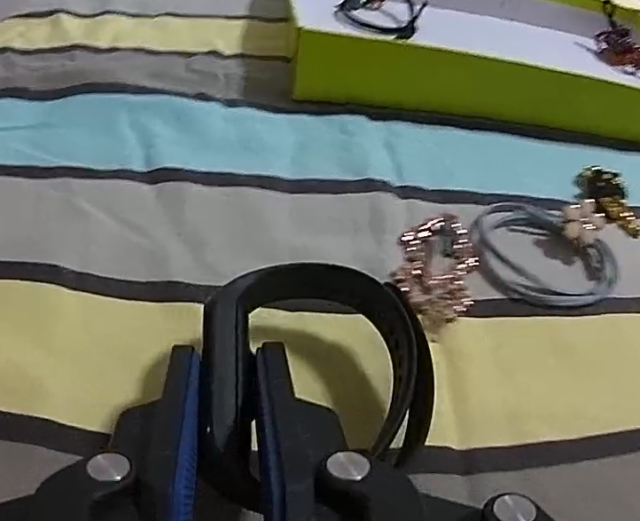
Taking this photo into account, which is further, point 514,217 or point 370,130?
point 370,130

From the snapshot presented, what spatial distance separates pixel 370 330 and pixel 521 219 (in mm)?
84

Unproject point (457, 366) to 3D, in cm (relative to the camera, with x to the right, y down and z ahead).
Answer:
(4.0, 3.0, 15.3)

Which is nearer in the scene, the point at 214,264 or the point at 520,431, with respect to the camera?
the point at 520,431

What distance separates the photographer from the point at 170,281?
0.518 feet

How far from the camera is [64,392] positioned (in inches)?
4.96

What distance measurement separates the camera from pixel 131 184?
18.4 centimetres

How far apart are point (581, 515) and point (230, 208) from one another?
0.481 ft

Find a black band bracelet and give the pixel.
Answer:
(357, 319)

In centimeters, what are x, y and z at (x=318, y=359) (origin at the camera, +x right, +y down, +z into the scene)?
(0.0, 2.7, 14.9)

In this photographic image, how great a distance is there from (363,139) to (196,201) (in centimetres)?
7.7

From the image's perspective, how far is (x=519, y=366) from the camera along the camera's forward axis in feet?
0.51

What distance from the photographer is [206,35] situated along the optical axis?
0.899ft

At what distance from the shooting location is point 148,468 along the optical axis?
0.07 meters

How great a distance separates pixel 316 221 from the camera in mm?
184

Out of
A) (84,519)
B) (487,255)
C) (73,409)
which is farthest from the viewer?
(487,255)

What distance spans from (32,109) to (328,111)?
0.13 metres

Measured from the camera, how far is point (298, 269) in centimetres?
14.3

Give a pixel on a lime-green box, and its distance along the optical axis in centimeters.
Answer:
(498, 77), 22.6 centimeters
